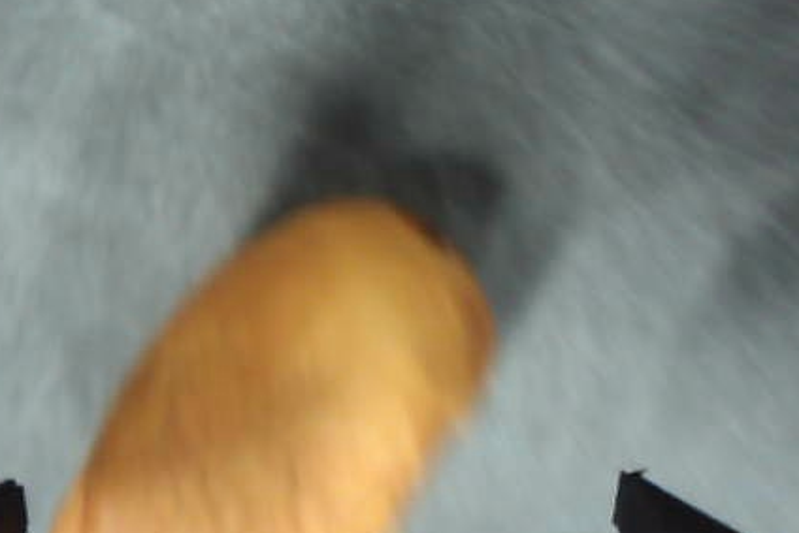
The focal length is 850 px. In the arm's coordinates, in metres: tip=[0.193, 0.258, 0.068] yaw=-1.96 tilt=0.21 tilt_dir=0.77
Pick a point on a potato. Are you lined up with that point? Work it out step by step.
Potato: at (277, 439)
Spot straight below the gripper: (328, 504)
Gap right in the image ≈ -0.007 m
Gap up in the image ≈ 0.010 m
Image right, in the arm's axes = (cos(yaw), sin(yaw)) = (cos(-1.96), sin(-1.96)) = (-0.379, -0.925)
Image up, in the arm's axes = (-sin(yaw), cos(yaw)) = (0.925, -0.379)
Move = gap right × image right + gap up × image up = -0.007 × (-0.379, -0.925) + 0.010 × (0.925, -0.379) = (0.012, 0.003) m
New position = tip + move = (0.193, 0.258) + (0.012, 0.003) = (0.205, 0.261) m
Length of the move = √(0.012² + 0.003²) = 0.012 m
Lined up (within 0.02 m)? 0.012 < 0.02, so yes
